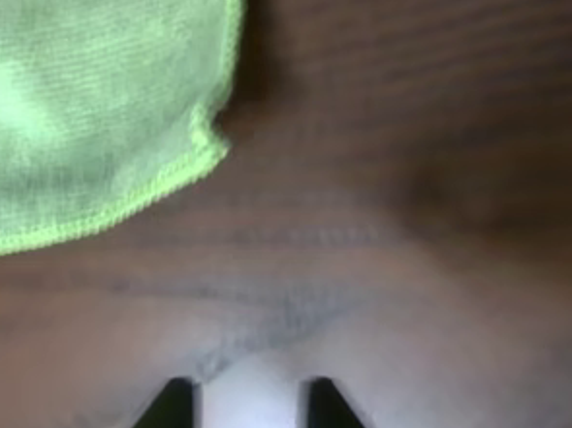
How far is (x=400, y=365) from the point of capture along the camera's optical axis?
0.151 metres

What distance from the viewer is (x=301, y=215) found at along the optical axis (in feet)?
0.509

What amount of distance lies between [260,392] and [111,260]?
5.4cm

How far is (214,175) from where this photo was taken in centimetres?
16.1

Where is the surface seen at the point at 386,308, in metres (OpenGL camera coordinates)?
(0.024, -0.022, -0.151)

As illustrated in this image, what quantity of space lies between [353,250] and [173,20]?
75 mm

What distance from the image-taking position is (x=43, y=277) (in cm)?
17.7

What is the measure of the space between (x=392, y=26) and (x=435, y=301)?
64 mm

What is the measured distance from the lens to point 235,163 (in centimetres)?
15.9

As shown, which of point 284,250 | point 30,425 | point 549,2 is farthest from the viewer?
point 30,425

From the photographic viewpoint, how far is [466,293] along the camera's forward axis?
146 mm

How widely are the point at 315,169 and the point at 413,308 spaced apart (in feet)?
0.132

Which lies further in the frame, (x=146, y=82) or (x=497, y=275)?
(x=146, y=82)

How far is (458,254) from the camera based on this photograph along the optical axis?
146 mm

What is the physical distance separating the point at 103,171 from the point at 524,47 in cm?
10.5

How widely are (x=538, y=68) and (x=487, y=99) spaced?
0.039ft

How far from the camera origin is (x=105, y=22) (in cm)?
16.6

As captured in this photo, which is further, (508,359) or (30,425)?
(30,425)

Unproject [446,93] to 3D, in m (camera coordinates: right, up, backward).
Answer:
(0.036, 0.027, -0.144)

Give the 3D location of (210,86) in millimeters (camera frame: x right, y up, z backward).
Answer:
(-19, 32, -155)

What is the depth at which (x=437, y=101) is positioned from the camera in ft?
0.475

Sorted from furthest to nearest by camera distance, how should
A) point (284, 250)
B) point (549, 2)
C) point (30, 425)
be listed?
point (30, 425)
point (284, 250)
point (549, 2)

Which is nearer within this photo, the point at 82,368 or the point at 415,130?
the point at 415,130
